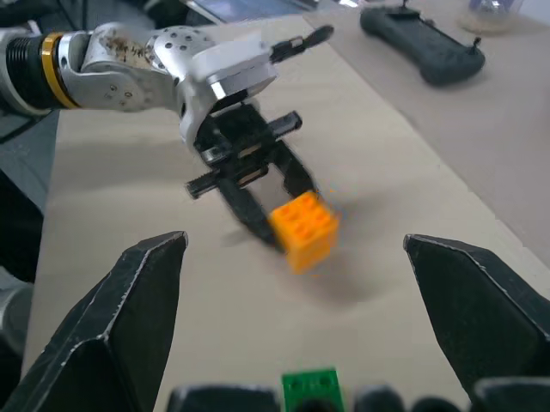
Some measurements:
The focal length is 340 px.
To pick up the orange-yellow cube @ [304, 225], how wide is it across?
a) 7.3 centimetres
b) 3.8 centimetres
b
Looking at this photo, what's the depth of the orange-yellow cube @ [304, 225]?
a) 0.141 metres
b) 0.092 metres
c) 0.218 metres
c
